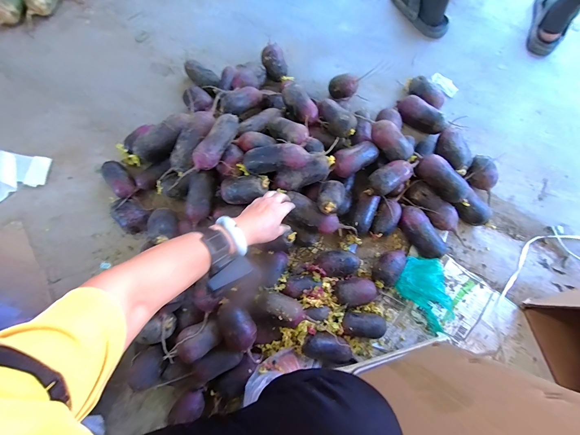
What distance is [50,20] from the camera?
0.871 metres

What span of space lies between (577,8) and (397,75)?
1.744 ft

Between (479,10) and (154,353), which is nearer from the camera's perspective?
(154,353)

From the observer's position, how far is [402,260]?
2.114 ft

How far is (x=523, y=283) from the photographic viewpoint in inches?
26.72

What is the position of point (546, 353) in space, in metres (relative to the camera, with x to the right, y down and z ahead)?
(0.607, 0.322, 0.635)

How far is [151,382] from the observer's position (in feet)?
1.775

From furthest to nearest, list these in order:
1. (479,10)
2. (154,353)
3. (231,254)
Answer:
(479,10) > (154,353) > (231,254)

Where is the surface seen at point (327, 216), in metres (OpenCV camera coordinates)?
(0.085, -0.002, 0.610)

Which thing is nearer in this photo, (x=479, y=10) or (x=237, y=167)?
(x=237, y=167)

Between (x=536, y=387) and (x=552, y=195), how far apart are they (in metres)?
0.664

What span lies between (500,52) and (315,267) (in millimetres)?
911

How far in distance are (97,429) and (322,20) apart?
46.41 inches

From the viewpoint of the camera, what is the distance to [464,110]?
793 millimetres

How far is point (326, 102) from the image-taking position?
0.680 m

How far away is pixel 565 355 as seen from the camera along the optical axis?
59.9cm

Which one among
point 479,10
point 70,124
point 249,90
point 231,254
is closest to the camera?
point 231,254

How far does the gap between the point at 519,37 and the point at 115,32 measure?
1.310 metres

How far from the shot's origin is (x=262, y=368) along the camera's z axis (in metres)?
0.568

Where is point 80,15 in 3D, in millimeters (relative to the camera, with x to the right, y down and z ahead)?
(-691, -667, 886)

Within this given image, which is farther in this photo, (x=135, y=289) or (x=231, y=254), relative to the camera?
(x=231, y=254)

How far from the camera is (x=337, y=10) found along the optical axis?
879mm

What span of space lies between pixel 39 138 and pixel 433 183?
110.5cm
